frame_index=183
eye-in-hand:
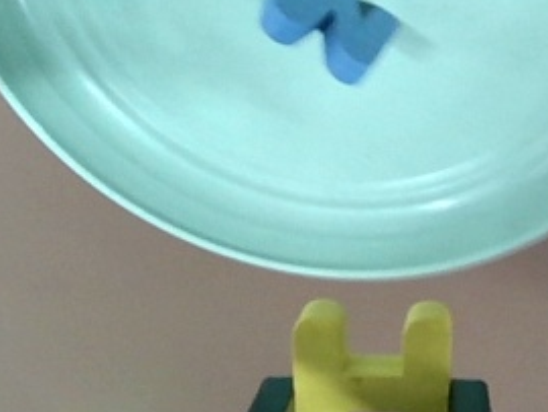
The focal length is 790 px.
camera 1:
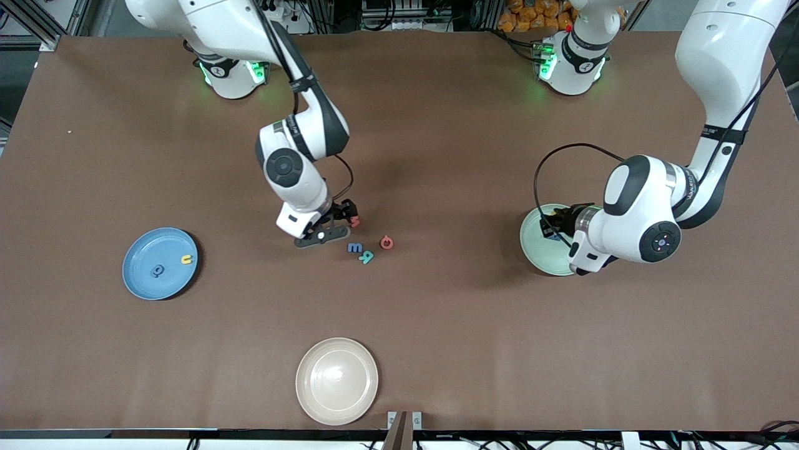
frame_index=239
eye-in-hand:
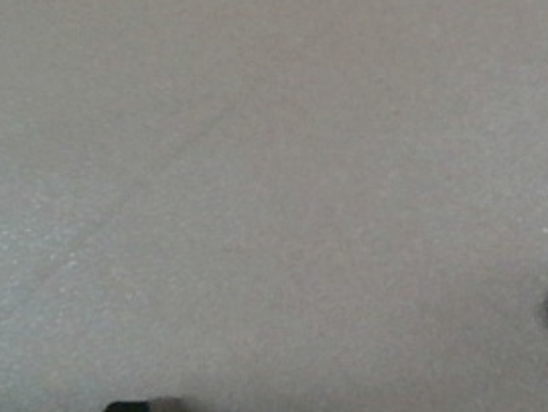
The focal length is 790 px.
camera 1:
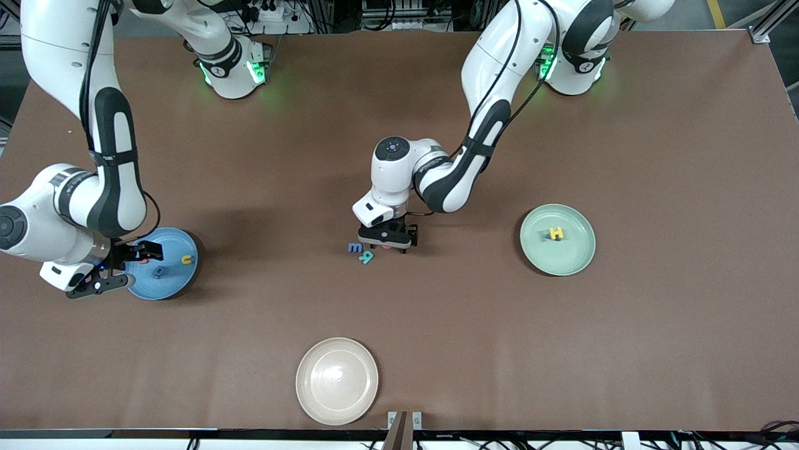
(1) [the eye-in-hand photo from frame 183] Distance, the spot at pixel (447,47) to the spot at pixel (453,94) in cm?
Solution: About 1.6 cm
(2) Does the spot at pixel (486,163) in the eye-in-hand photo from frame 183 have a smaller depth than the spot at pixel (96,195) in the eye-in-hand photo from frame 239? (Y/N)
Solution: N
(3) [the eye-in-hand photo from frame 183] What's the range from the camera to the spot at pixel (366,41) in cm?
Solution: About 21.2 cm
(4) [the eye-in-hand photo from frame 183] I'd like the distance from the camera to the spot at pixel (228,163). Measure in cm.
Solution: About 26.9 cm
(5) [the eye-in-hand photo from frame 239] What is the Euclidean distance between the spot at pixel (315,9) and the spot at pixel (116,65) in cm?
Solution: About 4.3 cm
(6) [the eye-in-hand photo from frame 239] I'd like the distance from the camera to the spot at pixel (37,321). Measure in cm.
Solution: About 16.5 cm
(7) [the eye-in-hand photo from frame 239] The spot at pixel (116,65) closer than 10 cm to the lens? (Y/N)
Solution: N
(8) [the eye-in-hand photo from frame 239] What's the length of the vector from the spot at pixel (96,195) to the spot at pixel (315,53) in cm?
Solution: About 5.2 cm
